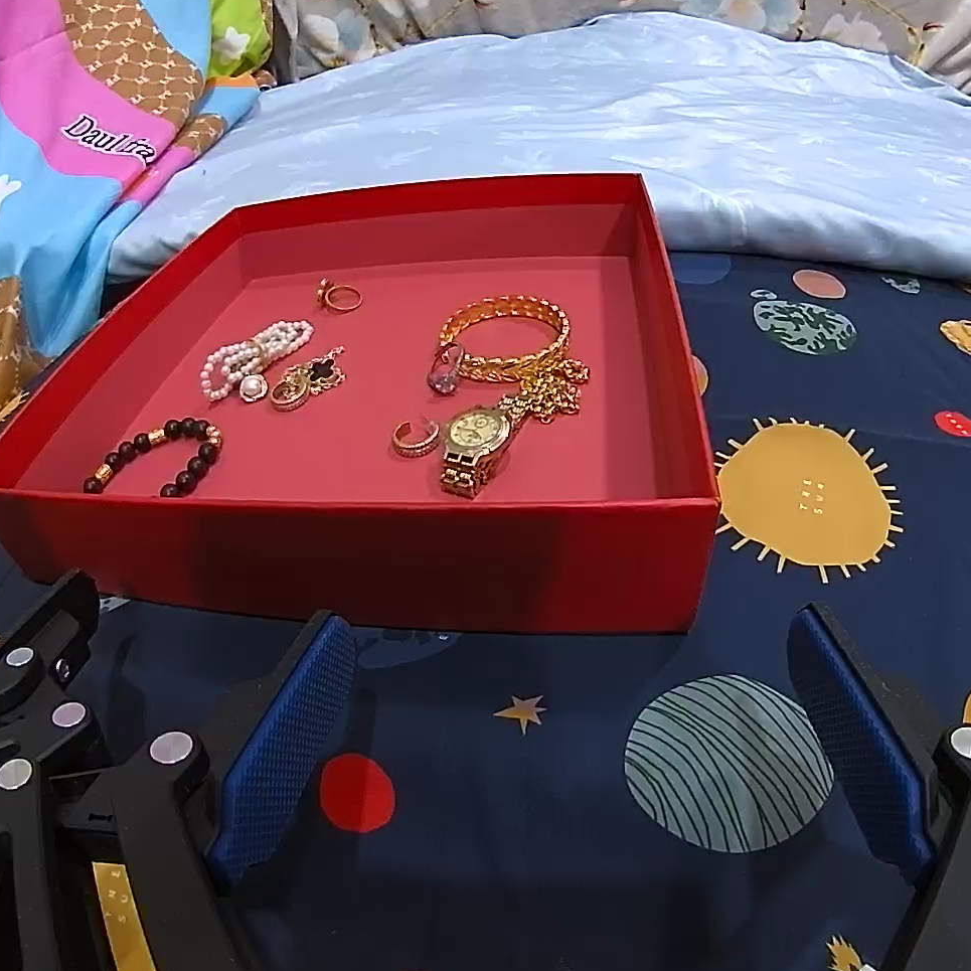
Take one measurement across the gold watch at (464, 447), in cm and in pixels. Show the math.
True size ≈ 2.1 cm
Opposite edges: (443, 442), (504, 457)
Apparent size = √((504 − 443)² + (457 − 442)²) = 63 px
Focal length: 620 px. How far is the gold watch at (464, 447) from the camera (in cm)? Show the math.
Depth = focal length × true size ÷ apparent size = 620 × 2.1 ÷ 63 = 20.7 cm
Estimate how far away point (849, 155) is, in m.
0.43
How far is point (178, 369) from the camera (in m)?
0.27
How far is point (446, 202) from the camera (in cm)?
31.2
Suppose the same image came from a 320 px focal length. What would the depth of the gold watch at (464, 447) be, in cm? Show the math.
Depth = focal length × true size ÷ apparent size = 320 × 2.1 ÷ 63 = 10.7 cm
